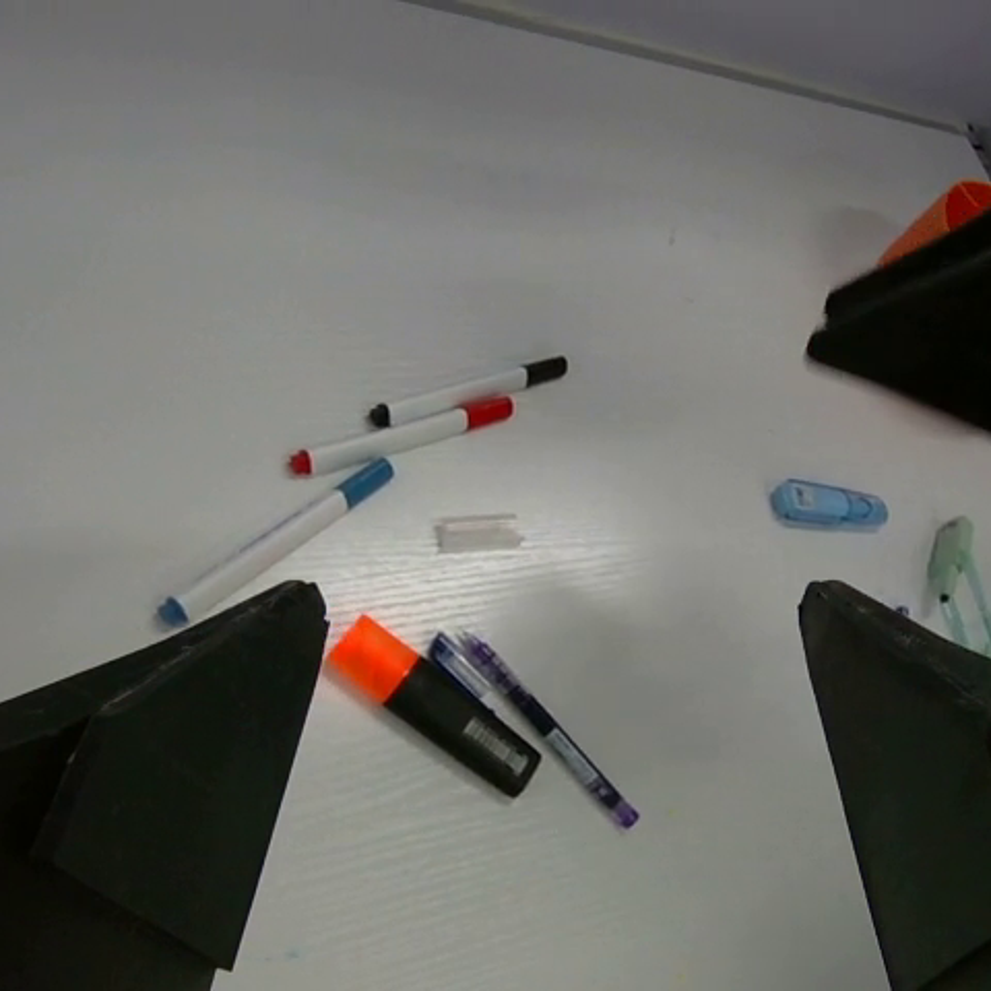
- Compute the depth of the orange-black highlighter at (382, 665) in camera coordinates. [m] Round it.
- The camera is 0.35 m from the orange-black highlighter at (382, 665).
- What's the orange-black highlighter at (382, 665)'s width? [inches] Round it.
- 1 in or so.
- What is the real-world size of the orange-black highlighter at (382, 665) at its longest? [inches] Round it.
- 4 in.
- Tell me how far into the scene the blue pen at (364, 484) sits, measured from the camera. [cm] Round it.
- Around 39 cm.
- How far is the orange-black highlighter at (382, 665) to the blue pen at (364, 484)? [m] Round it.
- It comes to 0.09 m.
